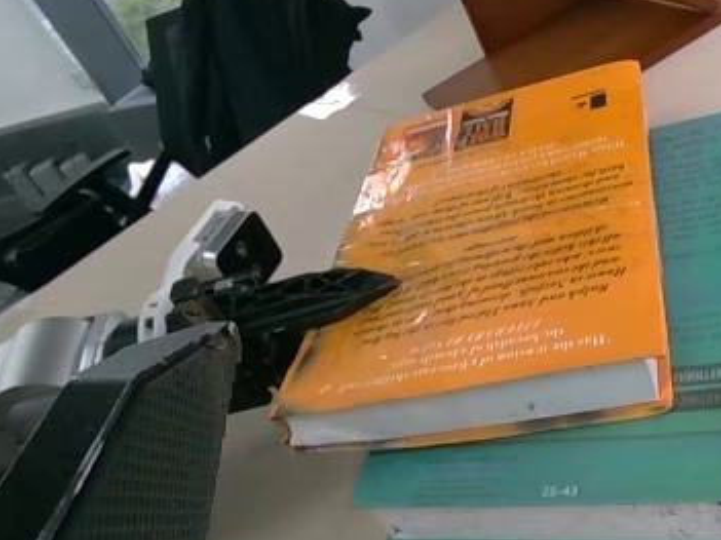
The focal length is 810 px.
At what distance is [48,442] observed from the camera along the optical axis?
0.072 meters

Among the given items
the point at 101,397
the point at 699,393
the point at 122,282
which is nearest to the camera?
the point at 101,397

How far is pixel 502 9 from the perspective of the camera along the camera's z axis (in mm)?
658

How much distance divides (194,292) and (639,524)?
203 millimetres

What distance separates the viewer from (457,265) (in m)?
0.339

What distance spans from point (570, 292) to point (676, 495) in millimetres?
84

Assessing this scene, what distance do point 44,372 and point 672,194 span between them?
0.278 m

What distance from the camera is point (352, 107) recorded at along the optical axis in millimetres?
760

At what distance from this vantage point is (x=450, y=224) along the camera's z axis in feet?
1.200

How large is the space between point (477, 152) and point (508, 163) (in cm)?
2.6

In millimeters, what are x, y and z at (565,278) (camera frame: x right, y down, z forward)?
(77, 3, 300)

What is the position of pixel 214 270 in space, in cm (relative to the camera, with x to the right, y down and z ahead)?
(-6.4, 0.0, 36.7)

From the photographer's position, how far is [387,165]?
1.457 ft

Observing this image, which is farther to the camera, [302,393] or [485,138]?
[485,138]

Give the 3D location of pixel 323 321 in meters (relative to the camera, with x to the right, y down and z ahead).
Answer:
(-0.015, 0.022, 0.341)

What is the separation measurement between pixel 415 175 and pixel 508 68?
0.258 m

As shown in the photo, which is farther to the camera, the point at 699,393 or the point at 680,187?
the point at 680,187

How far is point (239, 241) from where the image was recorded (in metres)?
0.383

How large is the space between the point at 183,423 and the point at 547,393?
0.205 m

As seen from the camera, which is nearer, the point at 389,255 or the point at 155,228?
the point at 389,255

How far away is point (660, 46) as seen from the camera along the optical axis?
53.7 centimetres

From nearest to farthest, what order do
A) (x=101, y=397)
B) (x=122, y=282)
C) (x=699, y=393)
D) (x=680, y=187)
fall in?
(x=101, y=397), (x=699, y=393), (x=680, y=187), (x=122, y=282)

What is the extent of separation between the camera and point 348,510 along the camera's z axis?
35.6cm
